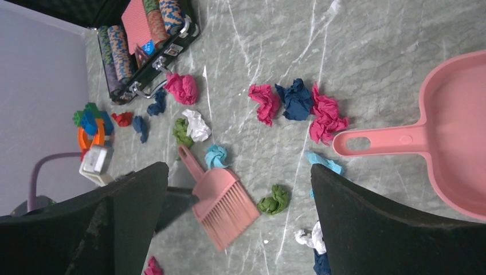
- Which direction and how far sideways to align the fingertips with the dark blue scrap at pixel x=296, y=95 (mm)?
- right by 66 millimetres
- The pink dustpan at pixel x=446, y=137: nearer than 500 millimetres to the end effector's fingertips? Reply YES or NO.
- YES
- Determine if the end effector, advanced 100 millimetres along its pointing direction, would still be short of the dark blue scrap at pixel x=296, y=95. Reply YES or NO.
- YES
